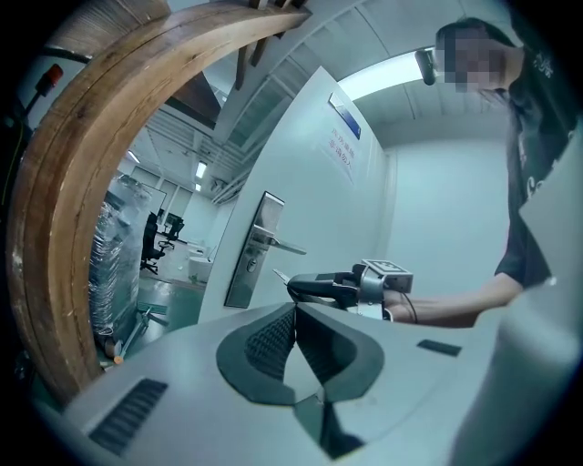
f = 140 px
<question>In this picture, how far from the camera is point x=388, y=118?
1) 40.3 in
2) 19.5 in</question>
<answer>1)</answer>
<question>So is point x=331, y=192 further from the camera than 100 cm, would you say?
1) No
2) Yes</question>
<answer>1)</answer>
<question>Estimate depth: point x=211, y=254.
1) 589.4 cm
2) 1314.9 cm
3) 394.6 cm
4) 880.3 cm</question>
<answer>3)</answer>
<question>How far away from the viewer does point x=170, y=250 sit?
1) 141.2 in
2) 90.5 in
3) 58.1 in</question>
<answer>1)</answer>
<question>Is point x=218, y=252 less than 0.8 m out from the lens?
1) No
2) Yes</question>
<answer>2)</answer>
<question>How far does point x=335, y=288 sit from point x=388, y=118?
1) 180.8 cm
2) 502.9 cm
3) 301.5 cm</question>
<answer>1)</answer>
